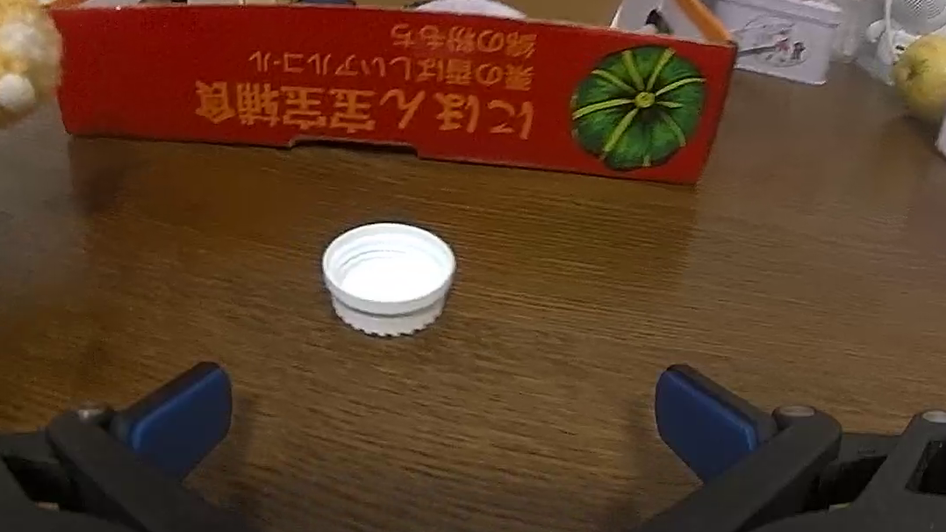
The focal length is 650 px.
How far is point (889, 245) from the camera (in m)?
0.26
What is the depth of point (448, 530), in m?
0.14
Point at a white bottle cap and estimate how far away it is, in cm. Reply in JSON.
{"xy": [388, 276], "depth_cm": 19.8}
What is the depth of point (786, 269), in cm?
23.8
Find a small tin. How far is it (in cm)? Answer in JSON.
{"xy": [778, 26], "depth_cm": 42.2}
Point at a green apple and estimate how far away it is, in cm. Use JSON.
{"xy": [928, 75], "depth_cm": 36.6}
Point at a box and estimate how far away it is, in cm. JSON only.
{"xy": [390, 92], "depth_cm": 27.5}
